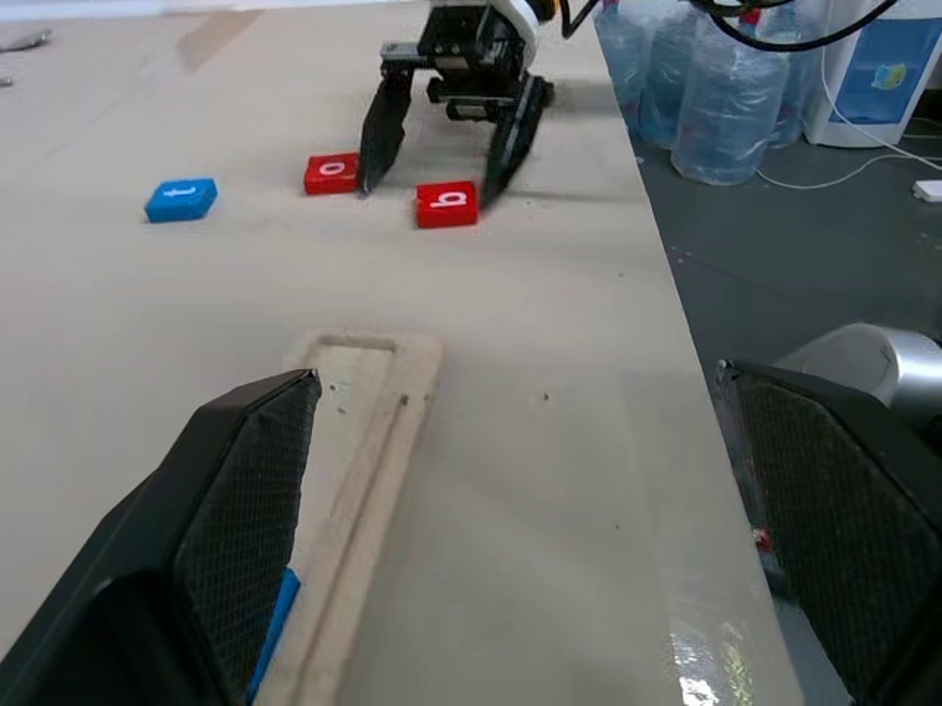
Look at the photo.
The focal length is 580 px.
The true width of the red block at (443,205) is 3.0cm.
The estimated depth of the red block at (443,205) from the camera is 29.0cm.
